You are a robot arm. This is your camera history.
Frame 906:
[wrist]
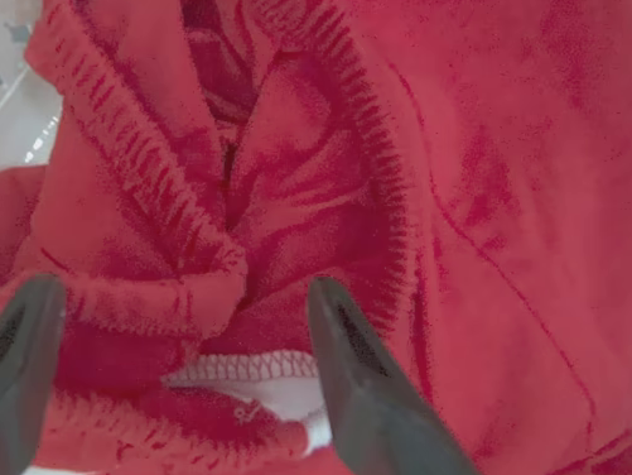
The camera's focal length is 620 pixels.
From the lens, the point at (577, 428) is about 15.0 centimeters away.
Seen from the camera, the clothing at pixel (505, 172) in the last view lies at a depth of 15.3 centimeters.
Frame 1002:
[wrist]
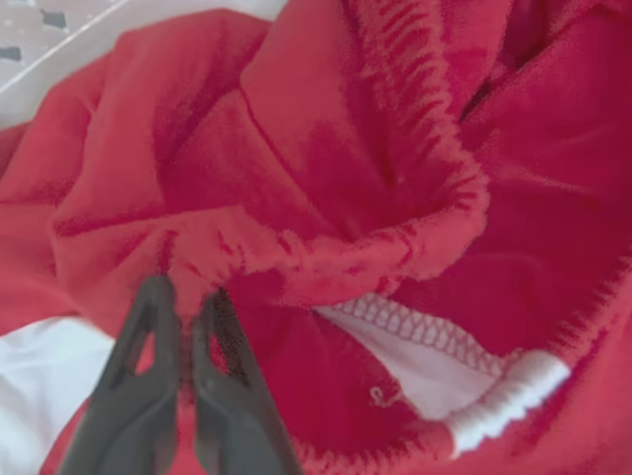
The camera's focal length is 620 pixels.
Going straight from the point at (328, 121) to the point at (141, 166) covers 4.1 centimeters.
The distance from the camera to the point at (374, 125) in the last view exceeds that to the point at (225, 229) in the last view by 2.3 centimeters.
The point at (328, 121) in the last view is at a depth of 13.5 centimeters.
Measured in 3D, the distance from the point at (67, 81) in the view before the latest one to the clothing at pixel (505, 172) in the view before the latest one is 10.5 centimeters.
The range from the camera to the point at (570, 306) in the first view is 15.2 centimeters.
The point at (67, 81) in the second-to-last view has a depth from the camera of 14.2 centimeters.
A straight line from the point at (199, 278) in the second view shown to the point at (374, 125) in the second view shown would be 5.2 centimeters long.
